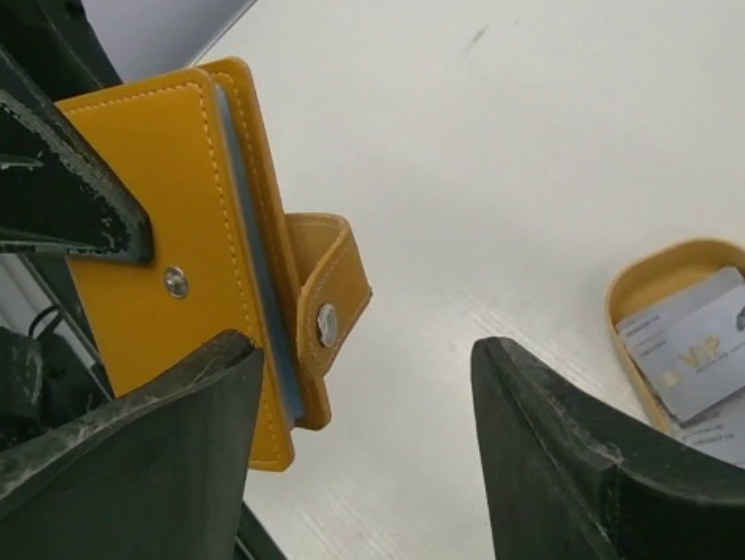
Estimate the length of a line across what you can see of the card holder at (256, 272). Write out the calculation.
True size ≈ 10.4 cm
Edge pixels: (152, 79), (286, 466)
Size in pixels = √((286 − 152)² + (466 − 79)²) = 410 px
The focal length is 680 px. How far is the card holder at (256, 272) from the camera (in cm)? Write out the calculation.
Distance = focal length × true size ÷ size in pixels = 680 × 10.4 ÷ 410 = 17.2 cm
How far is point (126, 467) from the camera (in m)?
0.078
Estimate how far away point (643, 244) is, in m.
0.495
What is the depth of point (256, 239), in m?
0.173
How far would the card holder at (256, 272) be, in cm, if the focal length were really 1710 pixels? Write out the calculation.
Distance = focal length × true size ÷ size in pixels = 1710 × 10.4 ÷ 410 = 43.4 cm
